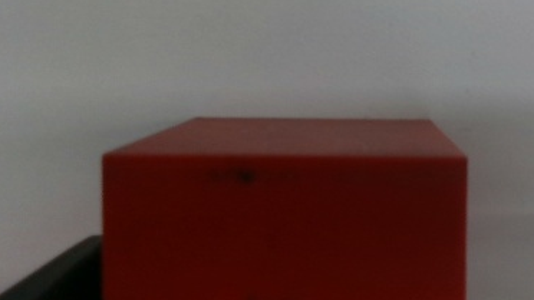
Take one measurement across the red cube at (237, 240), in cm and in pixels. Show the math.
Physical span ≈ 5.2 cm
Edges: (104, 240), (464, 240)
Apparent span = 464 − 104 = 360 px
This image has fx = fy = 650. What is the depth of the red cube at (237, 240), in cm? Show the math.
Depth = focal length × physical span / apparent span = 650 × 5.2 / 360 = 9.4 cm
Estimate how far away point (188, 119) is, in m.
0.145
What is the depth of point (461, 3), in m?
0.144
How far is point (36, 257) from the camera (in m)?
0.147
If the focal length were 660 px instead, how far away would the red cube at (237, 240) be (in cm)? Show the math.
Depth = focal length × physical span / apparent span = 660 × 5.2 / 360 = 9.5 cm
